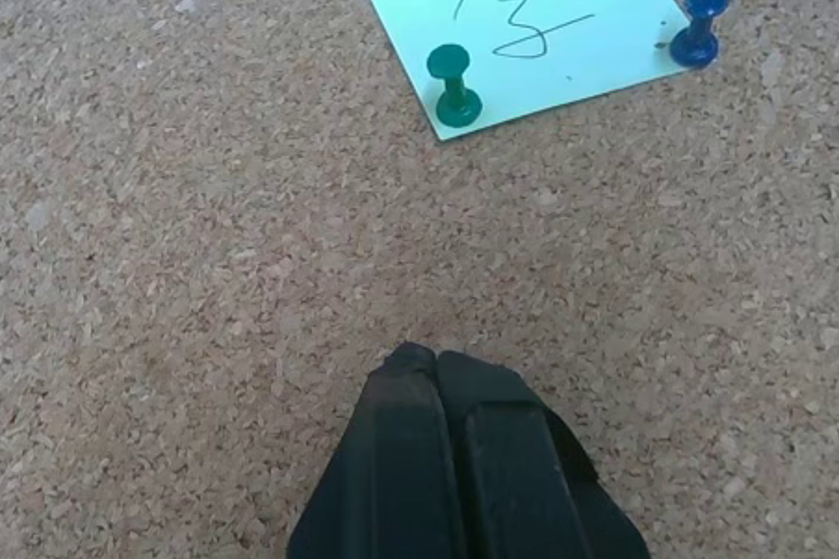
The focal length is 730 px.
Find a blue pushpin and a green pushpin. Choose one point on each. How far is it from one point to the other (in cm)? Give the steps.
Blue pushpin: at (695, 26), depth ≈ 12.1 cm
Green pushpin: at (455, 86), depth ≈ 11.9 cm
Gap in the image plane ≈ 4.2 cm
Depth gap = 12.1 - 11.9 = 0.2 cm
Distance = √(gap in the image plane² + depth gap²) = √(4.2² + 0.2²) = 4.2 cm
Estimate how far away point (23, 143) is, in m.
0.137
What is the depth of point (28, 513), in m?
0.105
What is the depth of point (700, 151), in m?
0.118
